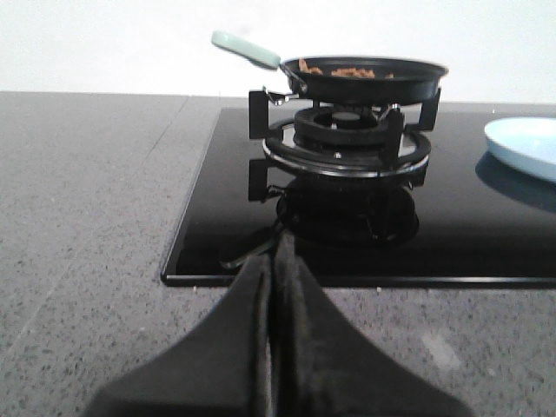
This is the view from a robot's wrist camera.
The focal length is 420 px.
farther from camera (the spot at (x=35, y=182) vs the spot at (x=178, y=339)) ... the spot at (x=35, y=182)
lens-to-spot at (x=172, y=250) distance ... 11in
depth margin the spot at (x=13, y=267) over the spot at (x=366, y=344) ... 7in
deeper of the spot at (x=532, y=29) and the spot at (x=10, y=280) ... the spot at (x=532, y=29)
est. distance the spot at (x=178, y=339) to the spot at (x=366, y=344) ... 6in
